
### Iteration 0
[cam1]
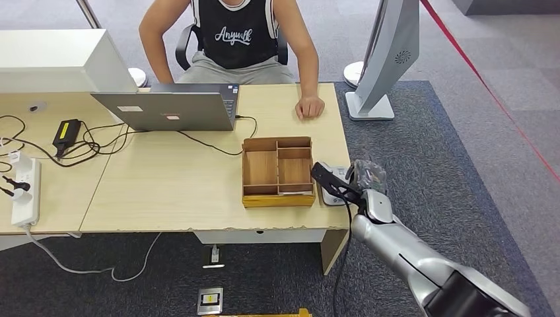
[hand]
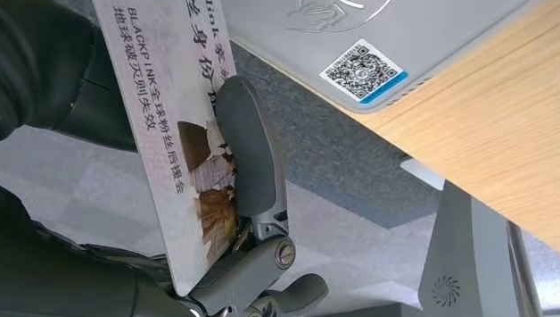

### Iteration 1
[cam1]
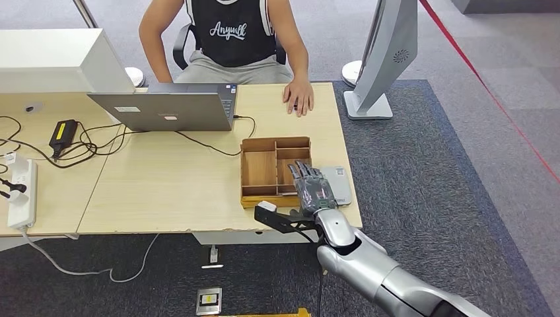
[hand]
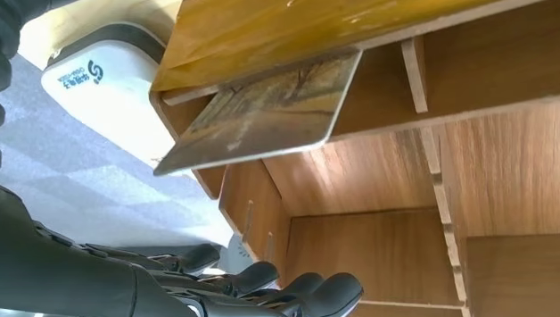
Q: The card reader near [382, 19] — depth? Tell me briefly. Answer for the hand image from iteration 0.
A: About 5.0 in from the camera.
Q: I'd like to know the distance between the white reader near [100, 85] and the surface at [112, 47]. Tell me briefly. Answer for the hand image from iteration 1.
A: Roughly 1.1 in in a straight line.
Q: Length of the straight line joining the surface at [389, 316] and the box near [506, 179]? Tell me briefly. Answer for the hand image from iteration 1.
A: It comes to 3.7 in.
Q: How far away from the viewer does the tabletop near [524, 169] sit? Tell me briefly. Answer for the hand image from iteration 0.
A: The camera is 9.2 in from the tabletop near [524, 169].
